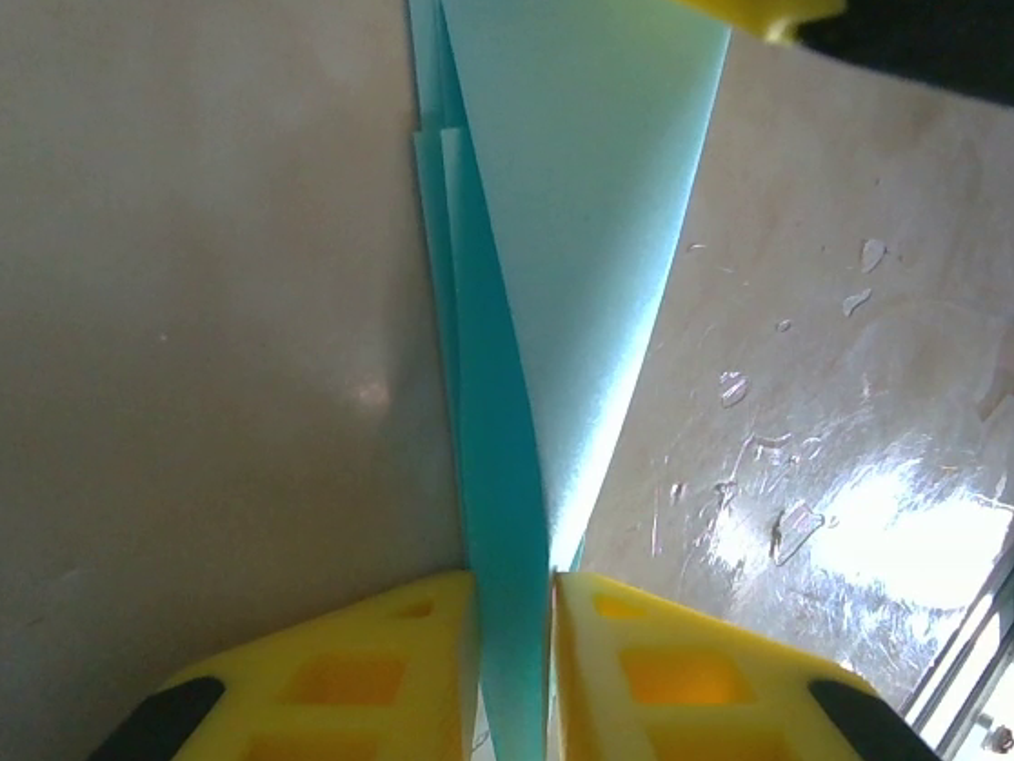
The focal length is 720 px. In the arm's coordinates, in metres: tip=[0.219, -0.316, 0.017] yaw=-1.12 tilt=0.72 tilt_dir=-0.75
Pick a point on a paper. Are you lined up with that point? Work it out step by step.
Paper: at (569, 80)
Where the gripper would land if lowered straight down: (513, 606)
Offset right in the picture: about 0.008 m
Offset up in the picture: about 0.066 m
Picture right, in the arm's axes = (cos(yaw), sin(yaw)) = (cos(-1.12), sin(-1.12)) = (0.436, -0.900)
Picture up, in the arm's axes = (-sin(yaw), cos(yaw)) = (0.900, 0.436)
Move = offset right * picture right + offset up * picture up = 0.008 * (0.436, -0.900) + 0.066 * (0.900, 0.436) = (0.063, 0.022) m
New position = tip + move = (0.219, -0.316) + (0.063, 0.022) = (0.282, -0.294) m
Distance to move = sqrt(0.063^2 + 0.022^2) = 0.067 m
Lined up (within 0.02 m)? 0.067 >= 0.02, so no
